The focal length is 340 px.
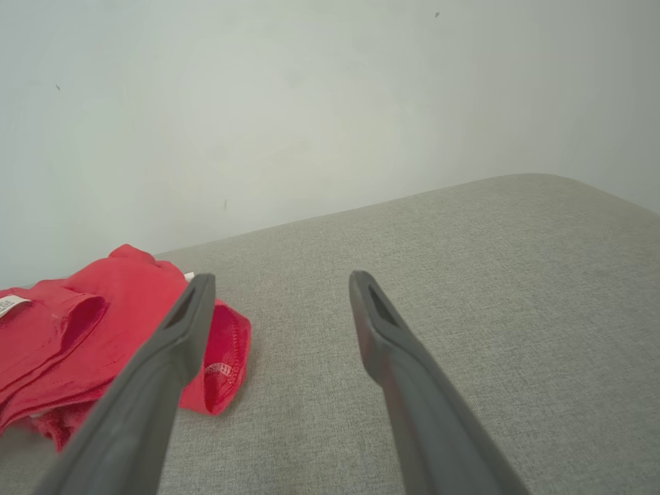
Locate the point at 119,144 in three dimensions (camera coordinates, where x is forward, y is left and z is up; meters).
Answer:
(0.538, 0.348, 0.172)

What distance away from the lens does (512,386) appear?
19.0 centimetres

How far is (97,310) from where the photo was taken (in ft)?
0.755

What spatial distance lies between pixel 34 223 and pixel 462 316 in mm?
728

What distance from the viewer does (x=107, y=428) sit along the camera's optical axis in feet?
0.178

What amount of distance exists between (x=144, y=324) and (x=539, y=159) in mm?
663

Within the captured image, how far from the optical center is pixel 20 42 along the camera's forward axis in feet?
1.518

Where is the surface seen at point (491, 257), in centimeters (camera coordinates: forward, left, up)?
(29.6, -13.5, -0.9)

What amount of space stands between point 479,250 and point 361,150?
33.3 cm

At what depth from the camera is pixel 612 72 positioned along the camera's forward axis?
573 mm

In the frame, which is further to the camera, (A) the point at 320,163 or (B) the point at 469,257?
(A) the point at 320,163

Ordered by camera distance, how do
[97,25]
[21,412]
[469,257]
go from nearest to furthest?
1. [21,412]
2. [469,257]
3. [97,25]

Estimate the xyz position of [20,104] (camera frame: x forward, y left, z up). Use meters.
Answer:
(0.495, 0.492, 0.231)

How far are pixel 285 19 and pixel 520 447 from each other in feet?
1.846

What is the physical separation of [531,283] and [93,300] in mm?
322

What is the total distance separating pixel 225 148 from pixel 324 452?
1.656 ft

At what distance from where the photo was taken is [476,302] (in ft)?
0.818

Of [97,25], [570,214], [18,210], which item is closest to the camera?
[570,214]

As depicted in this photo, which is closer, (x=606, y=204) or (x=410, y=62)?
(x=606, y=204)

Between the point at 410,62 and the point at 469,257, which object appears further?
the point at 410,62

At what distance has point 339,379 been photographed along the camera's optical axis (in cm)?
20.6

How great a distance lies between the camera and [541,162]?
62.3 centimetres

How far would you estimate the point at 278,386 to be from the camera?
20.7 cm
